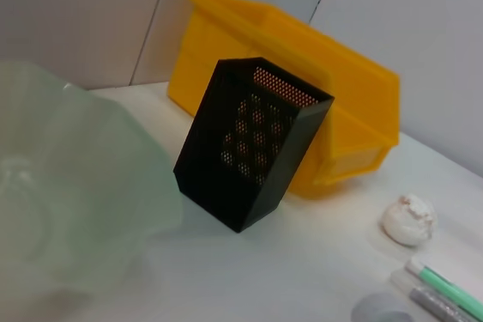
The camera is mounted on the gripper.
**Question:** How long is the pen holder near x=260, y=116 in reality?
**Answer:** around 129 mm

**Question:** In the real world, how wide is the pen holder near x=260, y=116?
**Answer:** around 92 mm

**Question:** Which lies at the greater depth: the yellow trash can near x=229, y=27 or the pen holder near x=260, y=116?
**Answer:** the yellow trash can

